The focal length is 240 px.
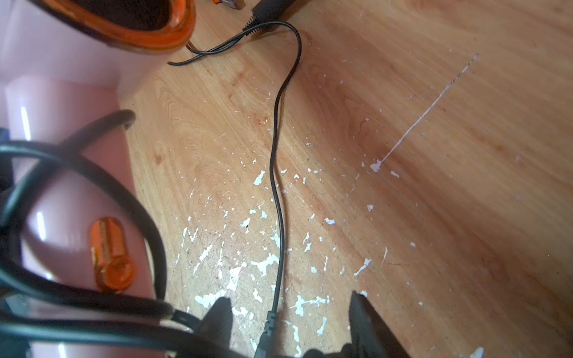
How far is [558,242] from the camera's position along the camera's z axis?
0.201 m

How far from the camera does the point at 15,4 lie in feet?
0.212

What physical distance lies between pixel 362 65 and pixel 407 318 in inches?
10.77

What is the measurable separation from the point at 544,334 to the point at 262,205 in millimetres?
265

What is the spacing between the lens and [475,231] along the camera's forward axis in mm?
221

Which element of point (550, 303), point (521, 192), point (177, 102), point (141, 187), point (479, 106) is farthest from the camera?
point (177, 102)

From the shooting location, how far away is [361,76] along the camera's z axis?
0.312 meters

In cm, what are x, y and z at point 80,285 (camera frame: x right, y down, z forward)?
(-6.0, 2.9, 7.3)

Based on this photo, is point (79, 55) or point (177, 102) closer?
point (79, 55)

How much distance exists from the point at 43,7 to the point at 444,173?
29.1 centimetres

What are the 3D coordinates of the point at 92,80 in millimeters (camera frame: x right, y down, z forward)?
(-70, -33, 88)

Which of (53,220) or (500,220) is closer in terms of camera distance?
(53,220)

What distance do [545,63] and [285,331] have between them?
37.2cm

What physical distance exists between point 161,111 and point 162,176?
11.7 centimetres

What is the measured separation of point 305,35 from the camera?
366 mm

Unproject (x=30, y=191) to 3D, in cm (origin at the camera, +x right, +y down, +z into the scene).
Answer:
(-7.5, 0.3, 7.3)

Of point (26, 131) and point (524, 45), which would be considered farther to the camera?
point (524, 45)

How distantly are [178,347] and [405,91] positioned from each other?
0.311 metres

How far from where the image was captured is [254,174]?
31.5 cm

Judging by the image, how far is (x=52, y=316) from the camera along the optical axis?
0.226ft

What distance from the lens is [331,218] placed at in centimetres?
26.6

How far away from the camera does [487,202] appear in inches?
8.87

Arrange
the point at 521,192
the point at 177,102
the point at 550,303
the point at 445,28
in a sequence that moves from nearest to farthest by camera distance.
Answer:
1. the point at 550,303
2. the point at 521,192
3. the point at 445,28
4. the point at 177,102
